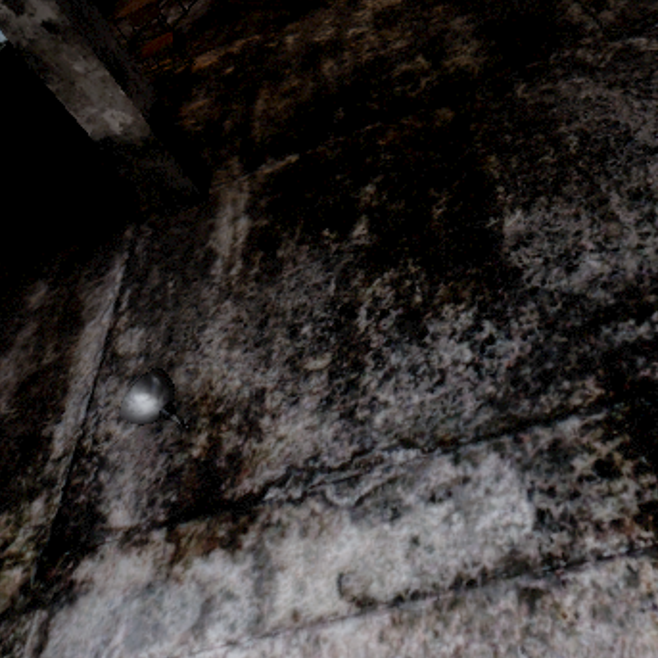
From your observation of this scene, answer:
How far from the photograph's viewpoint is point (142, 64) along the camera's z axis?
960 cm

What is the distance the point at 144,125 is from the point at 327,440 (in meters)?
3.47

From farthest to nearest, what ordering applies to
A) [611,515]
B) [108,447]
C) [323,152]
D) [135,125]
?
[323,152]
[135,125]
[108,447]
[611,515]

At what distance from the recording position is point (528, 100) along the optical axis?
517cm

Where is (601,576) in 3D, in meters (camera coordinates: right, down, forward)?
(1.27, 1.13, 2.89)

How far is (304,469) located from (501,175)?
2714mm

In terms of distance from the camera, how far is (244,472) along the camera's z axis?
4133mm

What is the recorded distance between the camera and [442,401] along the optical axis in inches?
149

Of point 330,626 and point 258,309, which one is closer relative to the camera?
point 330,626

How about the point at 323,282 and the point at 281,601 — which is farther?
the point at 323,282

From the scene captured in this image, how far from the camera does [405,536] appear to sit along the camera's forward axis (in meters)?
3.42

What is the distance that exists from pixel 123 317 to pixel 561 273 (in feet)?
12.5

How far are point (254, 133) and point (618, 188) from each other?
4.16m

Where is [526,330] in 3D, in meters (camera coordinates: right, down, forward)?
(1.26, 0.00, 3.82)

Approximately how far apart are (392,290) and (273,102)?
12.2ft

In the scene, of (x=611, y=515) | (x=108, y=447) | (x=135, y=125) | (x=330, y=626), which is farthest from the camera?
(x=135, y=125)

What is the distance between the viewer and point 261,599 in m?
3.59

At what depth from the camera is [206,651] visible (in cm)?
356

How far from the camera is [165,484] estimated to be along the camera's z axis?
4.36m

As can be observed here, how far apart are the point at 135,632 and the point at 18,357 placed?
316 cm

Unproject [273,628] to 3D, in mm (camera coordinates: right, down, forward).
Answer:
(-267, 1532, 3467)

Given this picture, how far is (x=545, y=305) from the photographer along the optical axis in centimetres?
386

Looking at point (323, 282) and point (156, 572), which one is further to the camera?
point (323, 282)
